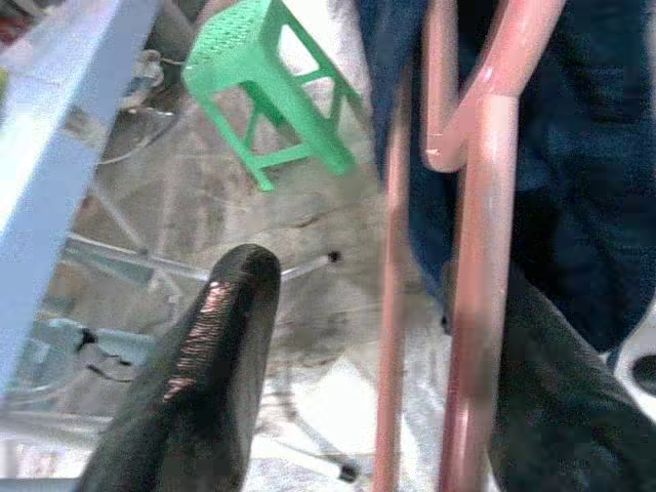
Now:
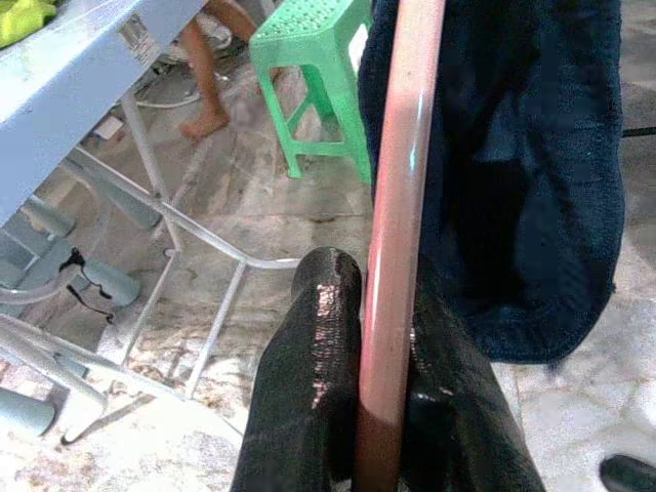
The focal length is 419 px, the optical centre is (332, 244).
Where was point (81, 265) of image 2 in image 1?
[95, 342]
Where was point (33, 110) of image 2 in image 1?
[12, 231]
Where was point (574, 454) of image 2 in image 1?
hidden
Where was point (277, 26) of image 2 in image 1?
[204, 52]
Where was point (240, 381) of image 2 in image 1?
[277, 400]
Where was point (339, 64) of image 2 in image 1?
[276, 69]
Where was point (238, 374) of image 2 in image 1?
[274, 394]
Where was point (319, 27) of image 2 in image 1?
[245, 41]
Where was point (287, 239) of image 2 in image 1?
[279, 251]
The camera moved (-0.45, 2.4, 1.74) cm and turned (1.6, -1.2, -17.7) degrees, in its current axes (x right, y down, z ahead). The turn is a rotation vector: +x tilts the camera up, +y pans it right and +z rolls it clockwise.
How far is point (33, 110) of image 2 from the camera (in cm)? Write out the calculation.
Same point in image 1: (12, 231)
Lens distortion: small
Corrected for the turn = (12, 231) rotated by (-1.6, 1.2, 17.7) degrees = (44, 149)
Disparity in y = 149 - 110 = 39 px
Pixels from centre = 149 - 244 = -95 px
Depth = (focal length * move down - pixels from centre * move ahead) / disparity = (419 * 2.4 - (-95) * 1.74) / 39 = (1005.6 - (-165.3)) / 39 = 1170.9 / 39 = 30.0 cm
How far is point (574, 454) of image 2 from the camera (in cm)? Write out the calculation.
Same point in image 1: hidden, so can't triangulate
Estimated depth: about 66.2 cm
